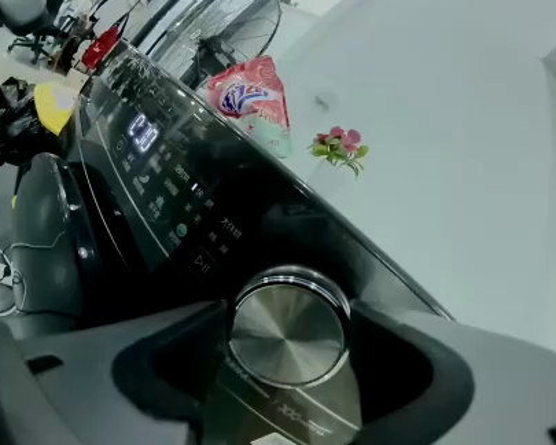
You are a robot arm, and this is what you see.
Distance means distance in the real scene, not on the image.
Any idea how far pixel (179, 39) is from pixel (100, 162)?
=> 245.3 cm.
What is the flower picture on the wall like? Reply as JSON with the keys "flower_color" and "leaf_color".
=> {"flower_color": "pink-red", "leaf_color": "green"}
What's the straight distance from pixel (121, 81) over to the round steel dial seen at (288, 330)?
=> 29.3 cm.
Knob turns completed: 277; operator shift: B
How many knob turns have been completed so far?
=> 277 knob turns
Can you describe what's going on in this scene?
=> A gripper with dark pads is positioned around a round metal knob on a glossy black control panel with a lit display. A red and pale green packet sits by the panel's edge, against a white wall with a small flower picture. A bicycle wheel and some other clutter are visible in the background.
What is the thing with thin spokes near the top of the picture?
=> It is a bicycle wheel.
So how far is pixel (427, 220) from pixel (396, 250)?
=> 17.8 cm.
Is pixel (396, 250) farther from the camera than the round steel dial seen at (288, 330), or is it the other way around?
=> Pixel (396, 250).
